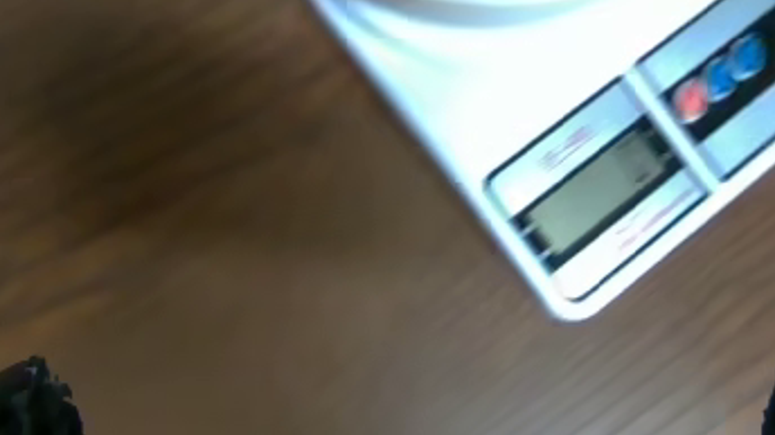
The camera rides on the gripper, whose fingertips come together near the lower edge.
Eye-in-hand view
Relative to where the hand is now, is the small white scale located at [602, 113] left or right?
right
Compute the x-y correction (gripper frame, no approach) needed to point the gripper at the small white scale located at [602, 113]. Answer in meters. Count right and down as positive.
0.065, 0.032
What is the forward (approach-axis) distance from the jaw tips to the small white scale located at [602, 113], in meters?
0.177
